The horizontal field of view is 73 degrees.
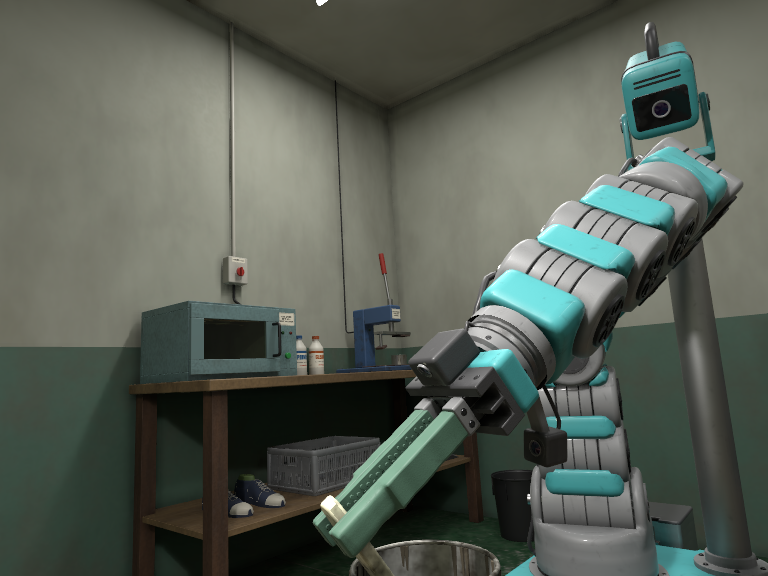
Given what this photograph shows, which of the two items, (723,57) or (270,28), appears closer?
(723,57)

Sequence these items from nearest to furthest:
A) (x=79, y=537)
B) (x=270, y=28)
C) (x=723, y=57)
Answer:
(x=79, y=537)
(x=723, y=57)
(x=270, y=28)

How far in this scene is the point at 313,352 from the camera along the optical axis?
252.4 centimetres

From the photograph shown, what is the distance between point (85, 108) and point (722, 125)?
101.18 inches

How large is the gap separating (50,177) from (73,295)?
0.42m

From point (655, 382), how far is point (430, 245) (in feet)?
4.64

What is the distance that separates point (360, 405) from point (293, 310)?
0.96 metres

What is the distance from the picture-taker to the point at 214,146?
237.9cm

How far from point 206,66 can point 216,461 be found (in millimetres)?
1786

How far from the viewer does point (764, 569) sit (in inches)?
26.93

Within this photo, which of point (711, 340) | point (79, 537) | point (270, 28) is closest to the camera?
point (711, 340)

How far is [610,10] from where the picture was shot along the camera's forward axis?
2.56m

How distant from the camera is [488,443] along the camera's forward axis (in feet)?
9.08

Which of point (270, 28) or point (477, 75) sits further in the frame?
point (477, 75)

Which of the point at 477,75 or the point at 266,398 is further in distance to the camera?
the point at 477,75

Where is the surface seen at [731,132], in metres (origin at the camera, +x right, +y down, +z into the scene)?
(1.456, -0.652, 2.182)

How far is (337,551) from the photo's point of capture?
7.618 feet

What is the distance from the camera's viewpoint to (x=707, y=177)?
51.5cm

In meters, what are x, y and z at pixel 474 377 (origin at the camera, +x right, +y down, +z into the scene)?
(0.056, 0.055, 0.320)

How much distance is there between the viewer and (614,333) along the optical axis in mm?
2408

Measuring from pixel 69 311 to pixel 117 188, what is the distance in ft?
1.67

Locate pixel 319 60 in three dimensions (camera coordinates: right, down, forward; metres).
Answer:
(-0.357, -1.261, 2.885)

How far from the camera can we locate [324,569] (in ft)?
6.93
